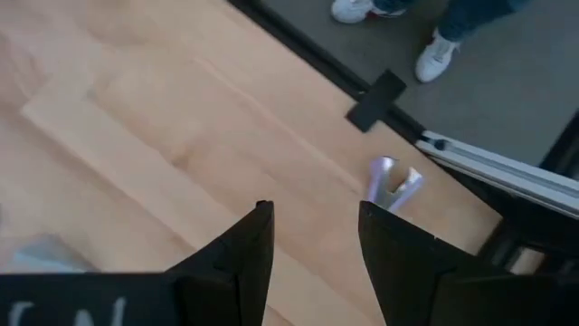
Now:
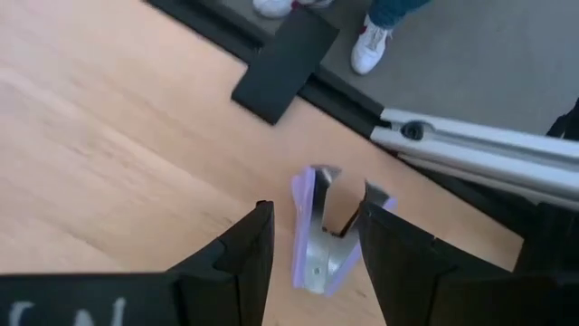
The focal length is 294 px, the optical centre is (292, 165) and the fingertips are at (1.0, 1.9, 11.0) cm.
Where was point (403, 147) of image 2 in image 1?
[434, 153]
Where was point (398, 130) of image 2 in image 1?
[431, 144]
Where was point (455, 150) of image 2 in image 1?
[462, 159]
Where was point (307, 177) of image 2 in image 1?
[381, 161]
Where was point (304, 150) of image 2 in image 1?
[379, 147]
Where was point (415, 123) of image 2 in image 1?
[442, 141]
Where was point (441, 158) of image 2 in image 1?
[456, 162]
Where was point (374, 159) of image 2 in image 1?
[416, 156]
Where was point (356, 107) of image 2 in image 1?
[410, 127]
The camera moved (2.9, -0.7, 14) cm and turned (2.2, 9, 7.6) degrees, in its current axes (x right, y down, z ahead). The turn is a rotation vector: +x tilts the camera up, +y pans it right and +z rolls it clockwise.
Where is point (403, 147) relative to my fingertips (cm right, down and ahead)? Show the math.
Match in image 1: (434, 153)
Lens distortion: small
Without the rotation = (434, 153) rotated by (-2.2, -9, -7.6) degrees = (379, 150)
Parallax in x = 379 − 403 = -24 px
Pixels from centre = 379 − 292 = 87 px
Depth = (focal length × move right − pixels from centre × move ahead) ÷ parallax = (294 × 2.9 − 87 × 14) ÷ (-24) = (852.6 − 1218) ÷ (-24) = -365.4 ÷ (-24) = 15.2 cm
Right of the camera = (x − centre x) × depth ÷ focal length = (403 − 292) × 15.2 ÷ 294 = 5.7 cm
Down from the camera = (y − centre y) × depth ÷ focal length = (147 − 165) × 15.2 ÷ 294 = -0.9 cm
Offset = (right, down, depth) − fingertips = (5.7, -0.9, 15.2) − (1.0, 1.9, 11.0) = (4.7, -2.8, 4.2) cm
If I closed now, would that point be between the fingertips? no
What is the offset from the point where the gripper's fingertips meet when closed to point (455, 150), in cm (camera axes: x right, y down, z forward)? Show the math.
Match in image 1: (462, 159)
Lens distortion: small
Without the rotation = (462, 159) rotated by (-2.2, -9, -7.6) degrees = (404, 152)
Parallax in x = 404 − 455 = -51 px
Pixels from centre = 404 − 292 = 112 px
Depth = (focal length × move right − pixels from centre × move ahead) ÷ parallax = (294 × 2.9 − 112 × 14) ÷ (-51) = (852.6 − 1568) ÷ (-51) = -715.4 ÷ (-51) = 14.0 cm
Right of the camera = (x − centre x) × depth ÷ focal length = (455 − 292) × 14.0 ÷ 294 = 7.8 cm
Down from the camera = (y − centre y) × depth ÷ focal length = (150 − 165) × 14.0 ÷ 294 = -0.7 cm
Offset = (right, down, depth) − fingertips = (7.8, -0.7, 14.0) − (1.0, 1.9, 11.0) = (6.8, -2.6, 3.0) cm
If I closed now, would that point be between the fingertips? no
